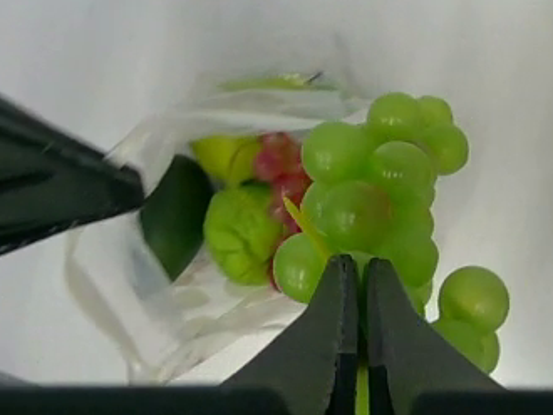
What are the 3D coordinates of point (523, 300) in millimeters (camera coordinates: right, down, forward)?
(166, 63, 427)

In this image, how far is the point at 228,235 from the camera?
454mm

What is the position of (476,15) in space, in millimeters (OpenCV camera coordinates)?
(141, -135, 444)

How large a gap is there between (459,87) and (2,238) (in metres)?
0.312

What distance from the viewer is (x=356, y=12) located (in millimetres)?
479

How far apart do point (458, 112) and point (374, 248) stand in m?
0.307

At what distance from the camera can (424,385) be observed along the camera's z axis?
77 millimetres

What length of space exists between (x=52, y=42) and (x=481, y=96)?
36.6 centimetres

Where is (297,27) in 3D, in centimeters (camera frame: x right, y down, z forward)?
(1.6, -13.7, 49.7)

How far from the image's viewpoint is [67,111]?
57.6 cm

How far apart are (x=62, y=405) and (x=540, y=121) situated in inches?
17.27

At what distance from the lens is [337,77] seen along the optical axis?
1.584ft

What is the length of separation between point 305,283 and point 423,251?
3.2cm

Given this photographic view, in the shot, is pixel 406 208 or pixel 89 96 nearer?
pixel 406 208

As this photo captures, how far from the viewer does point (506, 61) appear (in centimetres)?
43.5

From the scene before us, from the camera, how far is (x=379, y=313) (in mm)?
105

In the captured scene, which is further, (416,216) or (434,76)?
(434,76)

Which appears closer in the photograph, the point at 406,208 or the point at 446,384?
the point at 446,384

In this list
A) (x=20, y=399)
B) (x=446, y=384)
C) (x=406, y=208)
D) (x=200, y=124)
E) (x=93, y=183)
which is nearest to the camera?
(x=20, y=399)

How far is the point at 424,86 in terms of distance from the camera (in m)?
0.457

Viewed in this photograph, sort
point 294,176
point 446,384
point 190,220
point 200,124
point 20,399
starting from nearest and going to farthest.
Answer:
1. point 20,399
2. point 446,384
3. point 200,124
4. point 294,176
5. point 190,220

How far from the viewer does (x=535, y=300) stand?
424 mm

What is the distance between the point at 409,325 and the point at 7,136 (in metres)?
0.188
